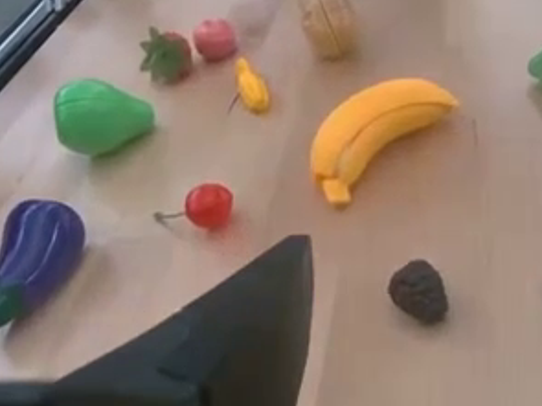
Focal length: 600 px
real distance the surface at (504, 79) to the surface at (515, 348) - 19 cm
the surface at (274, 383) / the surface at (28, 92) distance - 51 cm
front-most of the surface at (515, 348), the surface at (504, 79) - The surface at (515, 348)
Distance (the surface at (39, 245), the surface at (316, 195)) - 15 cm
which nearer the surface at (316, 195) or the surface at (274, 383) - The surface at (274, 383)
